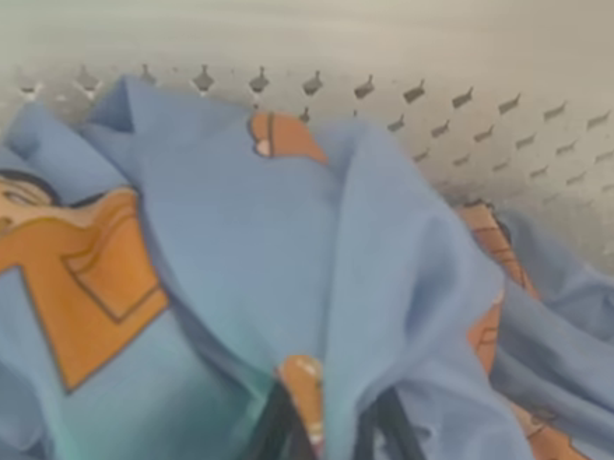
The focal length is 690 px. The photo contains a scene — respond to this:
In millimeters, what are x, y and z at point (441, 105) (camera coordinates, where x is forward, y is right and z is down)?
(158, 30, -28)

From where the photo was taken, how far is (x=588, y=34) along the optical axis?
0.457 ft

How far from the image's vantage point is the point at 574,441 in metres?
0.169

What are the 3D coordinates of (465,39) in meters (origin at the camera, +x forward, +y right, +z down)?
(0.140, 0.032, -0.038)

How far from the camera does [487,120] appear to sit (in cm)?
16.3

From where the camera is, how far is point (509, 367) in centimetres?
17.4

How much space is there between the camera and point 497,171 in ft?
0.593

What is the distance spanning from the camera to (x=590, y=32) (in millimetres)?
139

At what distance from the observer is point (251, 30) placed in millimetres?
135

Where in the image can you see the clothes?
(244,332)

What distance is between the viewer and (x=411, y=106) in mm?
157
